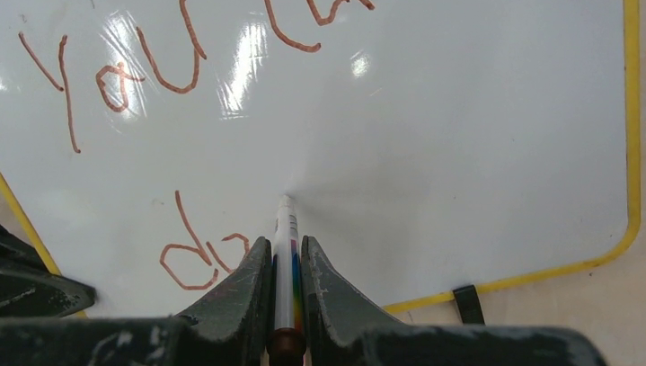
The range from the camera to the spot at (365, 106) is 211 millimeters.
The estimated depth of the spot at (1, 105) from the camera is 203 millimeters.
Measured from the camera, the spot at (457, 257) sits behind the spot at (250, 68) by 39 millimeters.
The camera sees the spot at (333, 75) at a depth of 206 millimeters.
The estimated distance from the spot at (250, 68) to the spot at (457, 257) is 165 millimeters.
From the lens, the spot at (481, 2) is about 196 millimeters away.
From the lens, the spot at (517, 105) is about 212 millimeters away.
